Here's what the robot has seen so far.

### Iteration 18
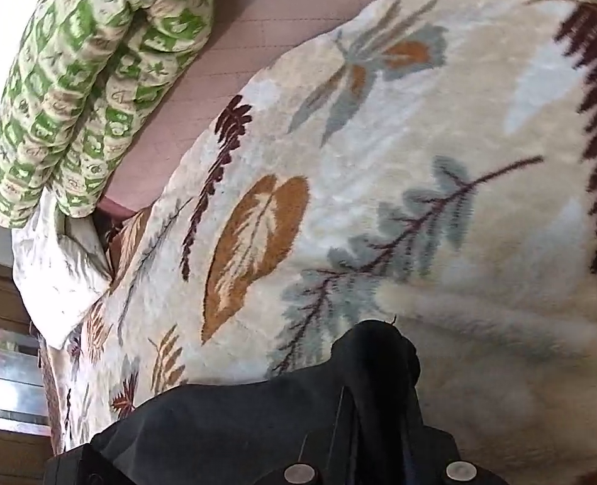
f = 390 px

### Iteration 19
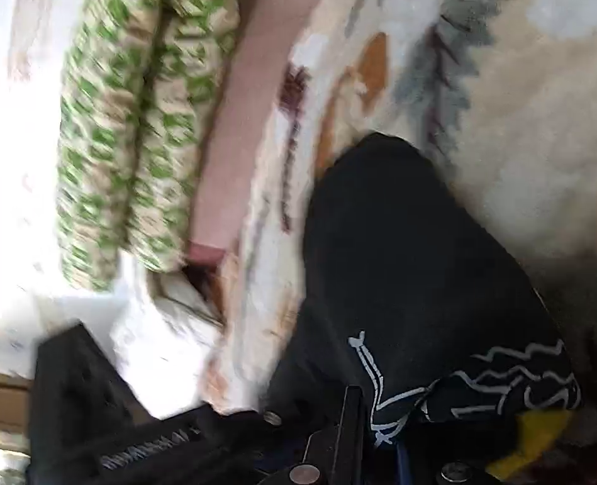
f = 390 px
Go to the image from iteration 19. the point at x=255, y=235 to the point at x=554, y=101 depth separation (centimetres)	39.3
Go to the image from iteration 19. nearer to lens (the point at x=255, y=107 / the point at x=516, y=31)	point at x=516, y=31
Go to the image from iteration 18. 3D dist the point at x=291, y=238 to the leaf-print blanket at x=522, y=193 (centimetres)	16.6
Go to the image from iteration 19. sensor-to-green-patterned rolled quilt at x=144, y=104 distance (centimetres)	42.1
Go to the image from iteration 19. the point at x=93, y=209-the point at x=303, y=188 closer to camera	point at x=303, y=188
